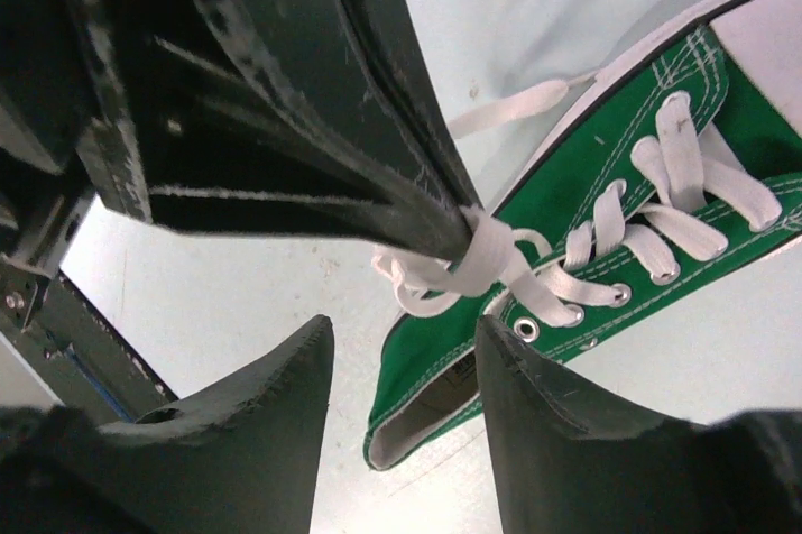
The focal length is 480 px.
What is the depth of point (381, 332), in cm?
28.7
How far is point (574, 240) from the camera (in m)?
0.166
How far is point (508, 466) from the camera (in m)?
0.098
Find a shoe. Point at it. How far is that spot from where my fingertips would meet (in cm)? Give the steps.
Where the fingertips would meet: at (402, 323), depth ≈ 14.9 cm
Shoe: at (706, 158), depth ≈ 15.7 cm
Forward = object depth − fingertip depth = 15.7 − 14.9 = 0.8 cm
Right of the fingertips ≈ 10.0 cm
Down from the fingertips ≈ -5.3 cm
Distance = √(forward² + right² + down²) = √(0.8² + 10.0² + (-5.3)²) = 11.3 cm
